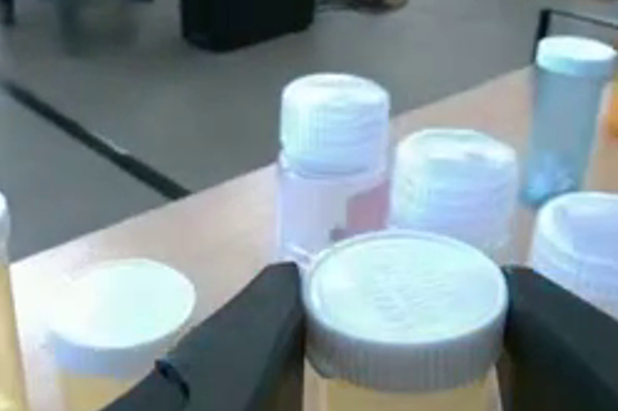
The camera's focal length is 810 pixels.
If the camera were level and pointing due north, would the yellow bottle seen at (402, 285) be toward the east or west?
A. west
B. east
=> B. east
If the camera panned right, would the yellow bottle seen at (402, 285)'s distance from the centre of the view grow?
A. yes
B. no
=> B. no
